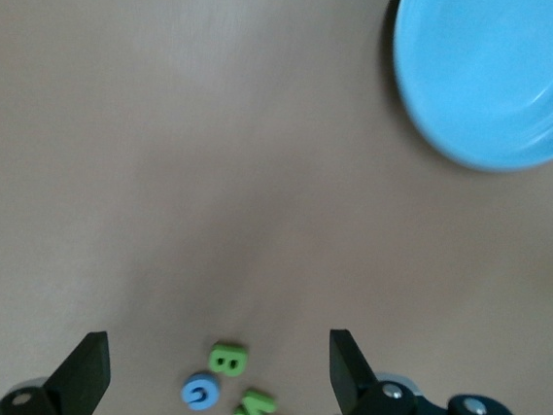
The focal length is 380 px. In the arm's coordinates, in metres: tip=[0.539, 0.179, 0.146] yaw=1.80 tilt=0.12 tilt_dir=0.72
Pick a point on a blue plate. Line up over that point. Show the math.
Blue plate: pixel (479, 62)
Going straight down, the gripper lands at: (218, 233)
Offset right in the picture ~ 0.206 m
Offset up in the picture ~ 0.133 m
Picture right, in the arm's axes = (cos(yaw), sin(yaw)) = (cos(1.80), sin(1.80)) = (-0.227, 0.974)
Picture up, in the arm's axes = (-sin(yaw), cos(yaw)) = (-0.974, -0.227)
Move = offset right * picture right + offset up * picture up = 0.206 * (-0.227, 0.974) + 0.133 * (-0.974, -0.227) = (-0.176, 0.170) m
New position = tip + move = (0.539, 0.179) + (-0.176, 0.170) = (0.363, 0.349) m
Distance to move = sqrt((-0.176)**2 + 0.170**2) = 0.245 m
Lined up to begin with (within 0.02 m)? 0.245 >= 0.02, so no
